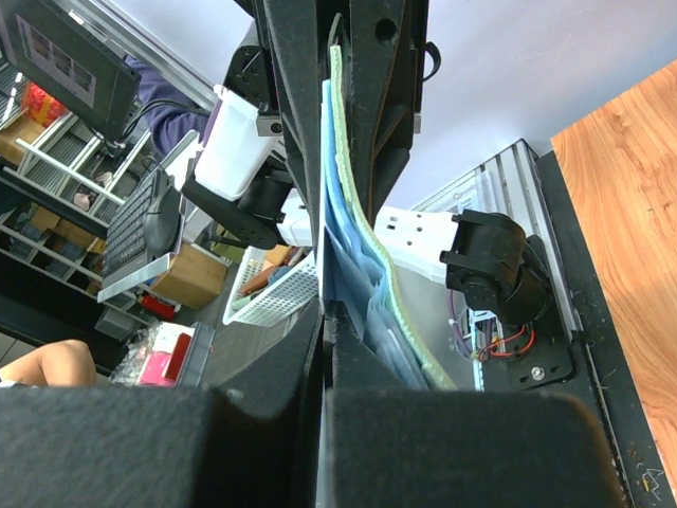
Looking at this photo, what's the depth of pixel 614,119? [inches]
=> 23.1
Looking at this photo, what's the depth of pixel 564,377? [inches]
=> 17.6
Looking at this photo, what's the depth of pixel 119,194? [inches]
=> 164.6
